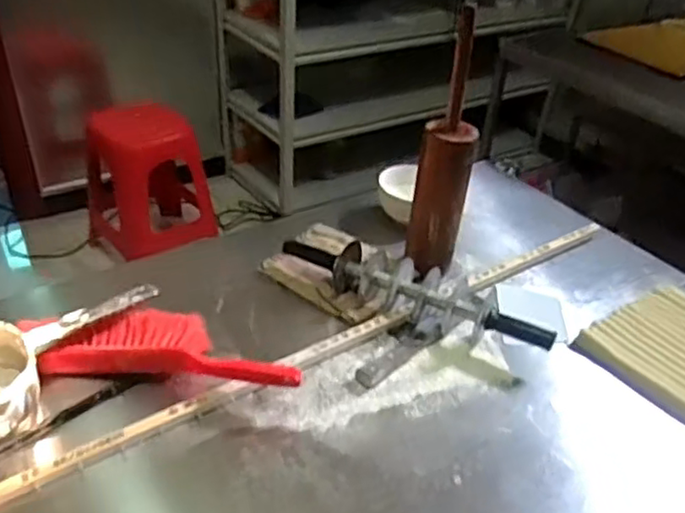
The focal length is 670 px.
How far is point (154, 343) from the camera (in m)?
0.858
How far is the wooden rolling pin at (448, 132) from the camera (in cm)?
101.0
